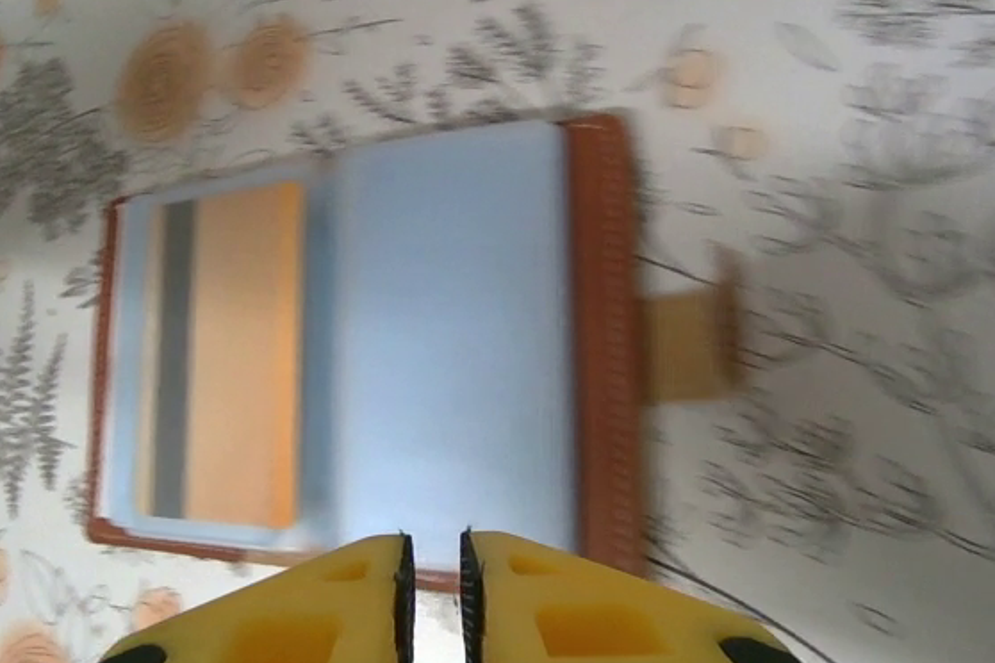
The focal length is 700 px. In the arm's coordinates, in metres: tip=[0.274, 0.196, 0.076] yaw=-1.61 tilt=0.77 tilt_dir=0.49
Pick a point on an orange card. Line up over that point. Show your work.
Orange card: at (239, 346)
Spot straight below the gripper: (551, 525)
Offset right in the image ≈ -0.079 m
Offset up in the image ≈ 0.042 m
Image right, in the arm's axes = (cos(yaw), sin(yaw)) = (cos(-1.61), sin(-1.61)) = (-0.039, -0.999)
Image up, in the arm's axes = (-sin(yaw), cos(yaw)) = (0.999, -0.039)
Move = offset right × image right + offset up × image up = -0.079 × (-0.039, -0.999) + 0.042 × (0.999, -0.039) = (0.045, 0.077) m
Target = tip + move = (0.274, 0.196) + (0.045, 0.077) = (0.319, 0.273) m
Distance to move = √(0.045² + 0.077²) = 0.089 m
Lined up before moving (within 0.02 m)? 0.089 ≥ 0.02, so no
